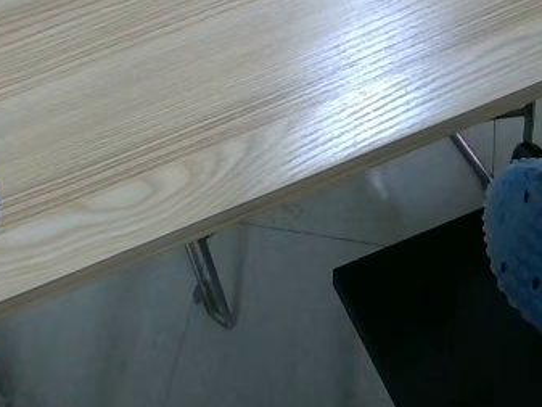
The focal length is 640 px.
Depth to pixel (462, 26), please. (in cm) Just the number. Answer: 34.8
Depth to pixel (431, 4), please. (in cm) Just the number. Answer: 35.7
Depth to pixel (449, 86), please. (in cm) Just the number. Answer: 33.0
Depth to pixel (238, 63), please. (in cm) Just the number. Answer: 34.8
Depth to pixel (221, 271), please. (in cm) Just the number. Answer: 107.5
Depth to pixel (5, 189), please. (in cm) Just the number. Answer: 31.7
